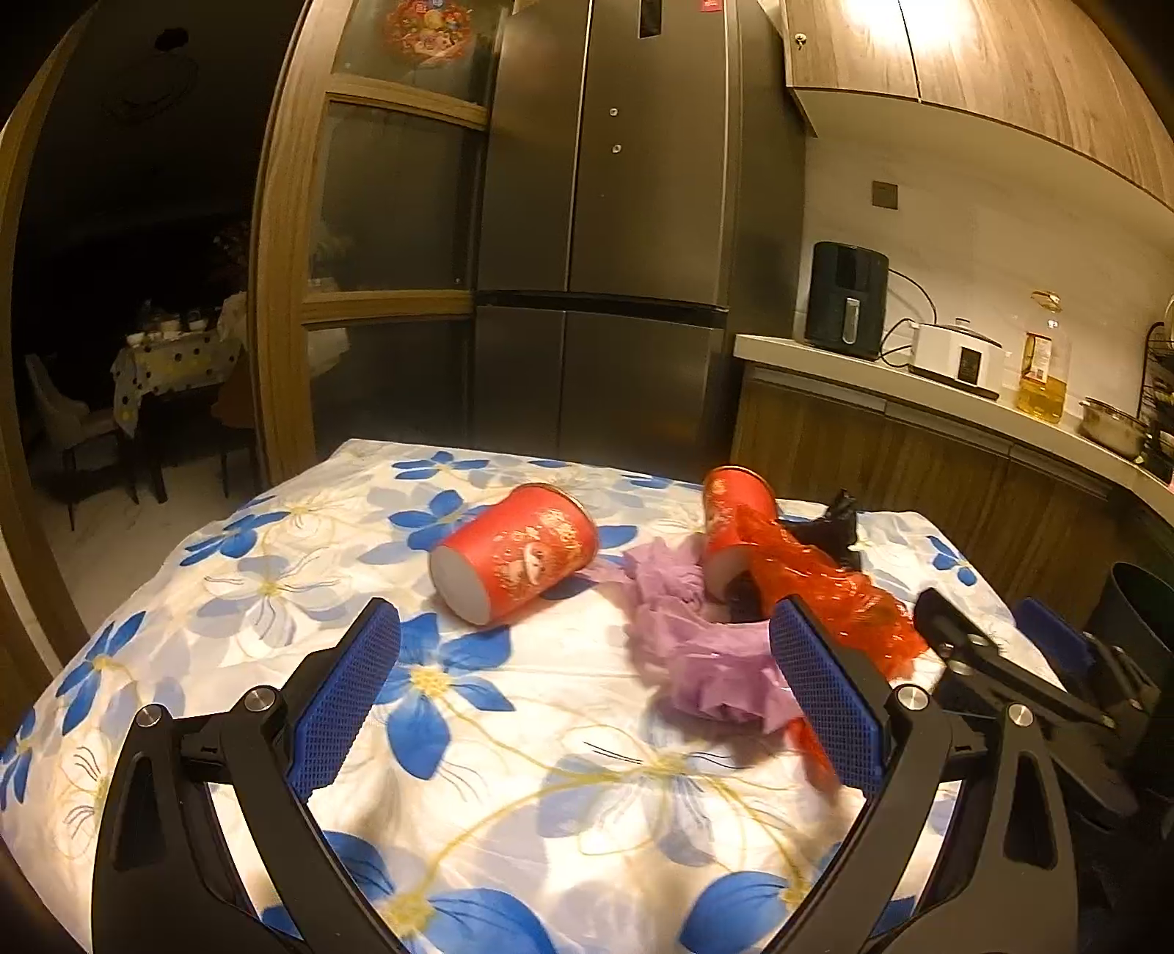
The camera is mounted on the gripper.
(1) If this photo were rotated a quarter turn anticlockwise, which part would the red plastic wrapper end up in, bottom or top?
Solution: Top.
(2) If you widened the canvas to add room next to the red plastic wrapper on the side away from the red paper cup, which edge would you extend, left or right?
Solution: Right.
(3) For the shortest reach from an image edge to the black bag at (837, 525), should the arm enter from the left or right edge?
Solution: Right.
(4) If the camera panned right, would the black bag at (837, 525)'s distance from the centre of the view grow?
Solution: No.
